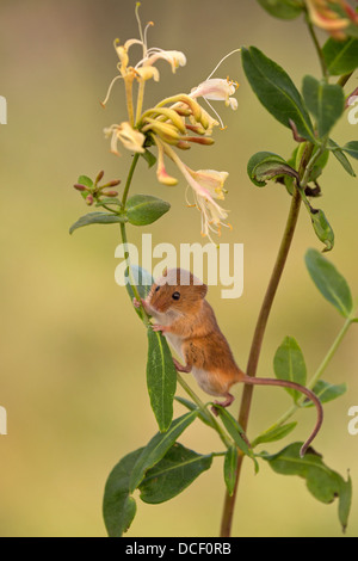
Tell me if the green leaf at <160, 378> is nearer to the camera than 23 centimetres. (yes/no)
no

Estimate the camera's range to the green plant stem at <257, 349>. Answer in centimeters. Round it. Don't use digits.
fifty-one centimetres

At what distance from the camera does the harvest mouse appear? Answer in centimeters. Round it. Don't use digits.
forty-eight centimetres

